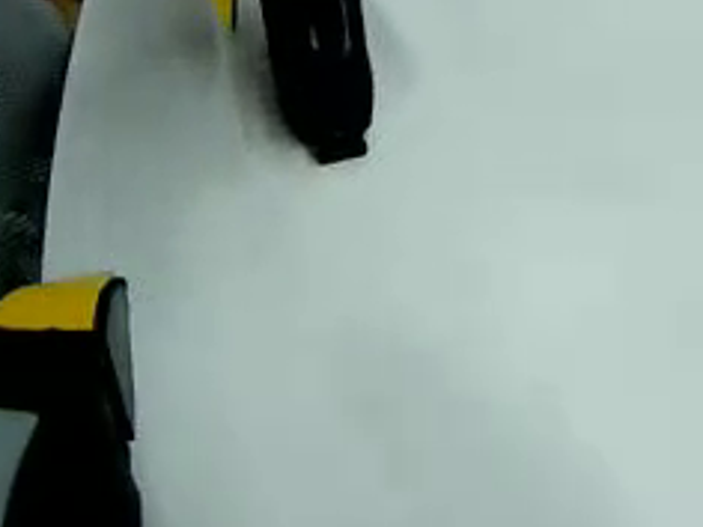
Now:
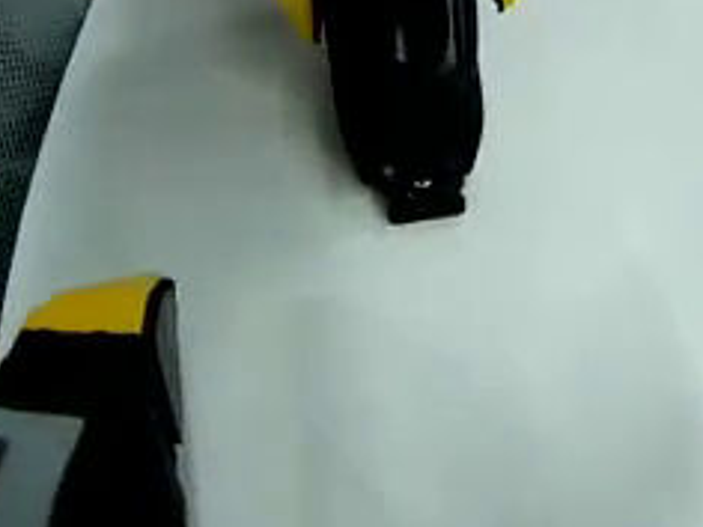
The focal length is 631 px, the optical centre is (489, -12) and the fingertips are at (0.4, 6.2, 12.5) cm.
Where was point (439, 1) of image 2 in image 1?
[338, 11]
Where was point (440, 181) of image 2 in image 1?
[349, 132]
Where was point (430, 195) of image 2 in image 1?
[342, 142]
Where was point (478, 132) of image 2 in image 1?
[371, 93]
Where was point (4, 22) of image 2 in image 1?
[1, 51]
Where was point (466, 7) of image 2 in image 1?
[356, 16]
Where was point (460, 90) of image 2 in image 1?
[358, 62]
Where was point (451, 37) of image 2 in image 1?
[347, 34]
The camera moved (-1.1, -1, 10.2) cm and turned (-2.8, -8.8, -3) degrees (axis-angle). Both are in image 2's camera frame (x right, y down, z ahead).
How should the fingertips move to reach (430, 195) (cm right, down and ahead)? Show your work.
Match in image 1: (342, 142)
Lens distortion: small
Corrected for the turn = (342, 142) rotated by (2.8, 8.8, 3) degrees = (436, 101)
Disparity in y = 101 - 195 = -94 px
Pixels from centre = 101 - (-12) = 113 px
Depth = (focal length × move down - pixels from centre × move ahead) / disparity = (631 × (-1) - 113 × 10.2) / (-94) = (-631 - 1152.6) / (-94) = -1783.6 / (-94) = 19.0 cm
Right of the camera ≈ -1.9 cm
Down from the camera ≈ 6.4 cm
Offset = (right, down, depth) - fingertips = (-1.9, 6.4, 19.0) - (0.4, 6.2, 12.5) = (-2.3, 0.2, 6.5) cm
Would closing now pinch that exact spot? no
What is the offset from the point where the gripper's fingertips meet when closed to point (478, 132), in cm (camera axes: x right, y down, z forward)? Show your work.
Match in image 1: (371, 93)
Lens distortion: small
Corrected for the turn = (371, 93) rotated by (2.8, 8.8, 3) degrees = (465, 56)
Disparity in y = 56 - 132 = -76 px
Pixels from centre = 56 - (-12) = 68 px
Depth = (focal length × move down - pixels from centre × move ahead) / disparity = (631 × (-1) - 68 × 10.2) / (-76) = (-631 - 693.6) / (-76) = -1324.6 / (-76) = 17.4 cm
Right of the camera = (x - centre x) × depth / focal length = (478 - 489) × 17.4 / 631 = -0.3 cm
Down from the camera = (y - centre y) × depth / focal length = (132 - (-12)) × 17.4 / 631 = 4.0 cm
Offset = (right, down, depth) - fingertips = (-0.3, 4.0, 17.4) - (0.4, 6.2, 12.5) = (-0.7, -2.2, 4.9) cm
Would closing now pinch that exact spot? no
